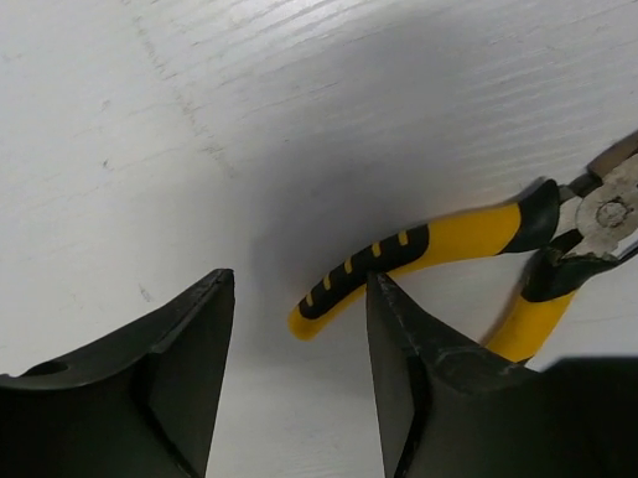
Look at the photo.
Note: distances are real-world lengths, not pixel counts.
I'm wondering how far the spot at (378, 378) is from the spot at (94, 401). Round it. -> Approx. 0.07 metres
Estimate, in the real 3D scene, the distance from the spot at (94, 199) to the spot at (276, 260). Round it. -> Approx. 0.07 metres
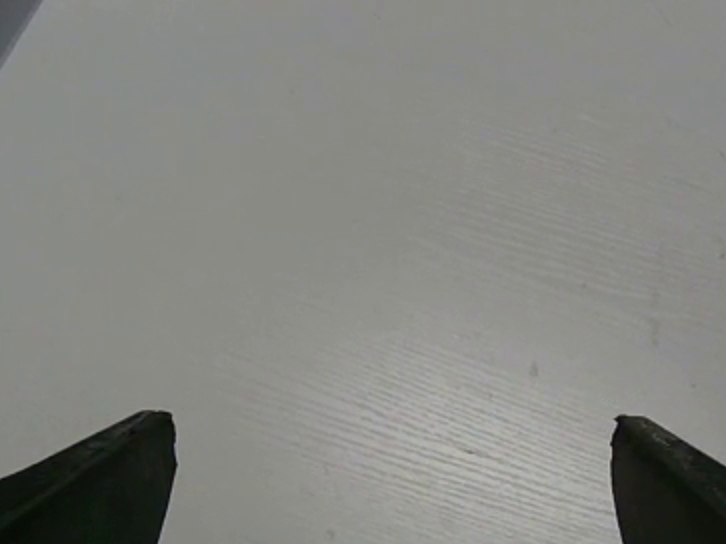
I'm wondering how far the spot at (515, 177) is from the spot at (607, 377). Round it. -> Approx. 0.12 metres
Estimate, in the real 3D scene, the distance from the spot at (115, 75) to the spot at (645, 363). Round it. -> Approx. 0.32 metres
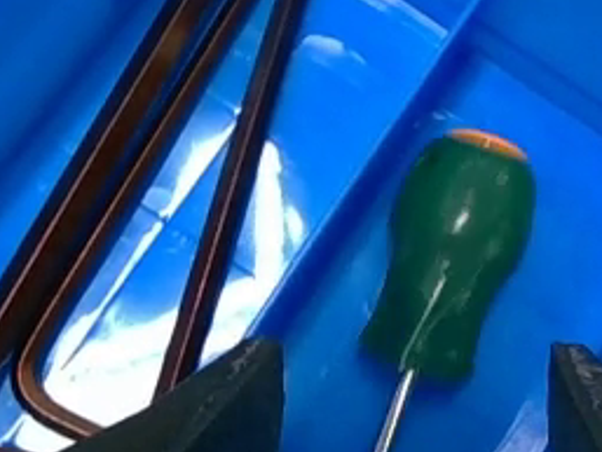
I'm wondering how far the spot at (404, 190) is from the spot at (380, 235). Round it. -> Approx. 0.02 metres
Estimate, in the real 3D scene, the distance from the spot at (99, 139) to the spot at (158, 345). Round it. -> Approx. 0.05 metres
